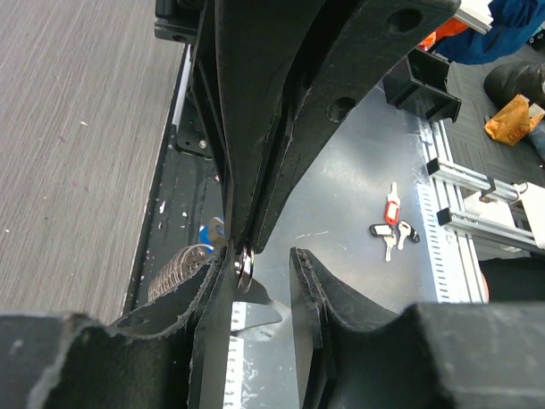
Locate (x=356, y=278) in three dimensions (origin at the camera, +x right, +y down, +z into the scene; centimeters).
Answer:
(12.2, 10.8, 51.3)

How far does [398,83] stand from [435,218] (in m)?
0.281

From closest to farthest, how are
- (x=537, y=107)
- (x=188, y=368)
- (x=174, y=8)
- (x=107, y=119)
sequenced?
(x=188, y=368) → (x=174, y=8) → (x=107, y=119) → (x=537, y=107)

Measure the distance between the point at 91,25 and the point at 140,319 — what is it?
565 millimetres

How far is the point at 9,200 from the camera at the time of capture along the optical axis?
0.362 m

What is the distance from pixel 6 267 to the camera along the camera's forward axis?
336 mm

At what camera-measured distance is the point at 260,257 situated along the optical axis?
46.3cm

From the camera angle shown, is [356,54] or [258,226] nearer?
[356,54]

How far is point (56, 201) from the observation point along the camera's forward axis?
1.252ft

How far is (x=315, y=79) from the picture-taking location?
0.093m

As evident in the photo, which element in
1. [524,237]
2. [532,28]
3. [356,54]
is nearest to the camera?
[356,54]

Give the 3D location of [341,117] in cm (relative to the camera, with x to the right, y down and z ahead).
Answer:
(2.1, -2.7, 10.8)

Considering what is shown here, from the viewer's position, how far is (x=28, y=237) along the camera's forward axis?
355mm

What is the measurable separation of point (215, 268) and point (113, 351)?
73mm

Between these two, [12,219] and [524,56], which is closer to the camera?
[12,219]

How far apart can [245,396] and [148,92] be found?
1.358ft

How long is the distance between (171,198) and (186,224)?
0.038 meters

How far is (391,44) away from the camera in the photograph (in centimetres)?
8.3

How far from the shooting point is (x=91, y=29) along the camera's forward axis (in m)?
0.499

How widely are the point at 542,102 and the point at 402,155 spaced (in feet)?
8.497

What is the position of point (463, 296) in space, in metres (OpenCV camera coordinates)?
(0.327, 0.157, 0.595)

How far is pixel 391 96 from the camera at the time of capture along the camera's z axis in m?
0.729

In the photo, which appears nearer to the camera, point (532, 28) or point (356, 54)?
point (356, 54)
